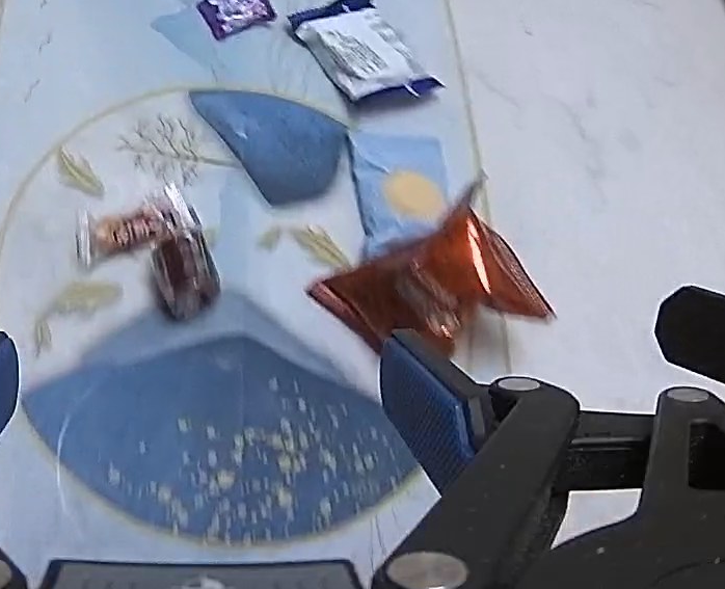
Query: 17 cm — is pixel x=27, y=448 closer than that to the camera?
Result: No
Query: For this image, determine the depth of pixel x=724, y=146.
Result: Approximately 56.6 cm
Query: How much more distant than pixel x=414, y=413 is pixel x=25, y=400?
Result: Approximately 19.9 cm
Query: Depth estimate for pixel x=83, y=153, please.
Result: Approximately 38.1 cm
Query: Need depth of pixel x=134, y=3 from the camera.
Result: Approximately 42.5 cm
Query: For this image, determine the depth of pixel x=225, y=352.
Result: Approximately 37.2 cm
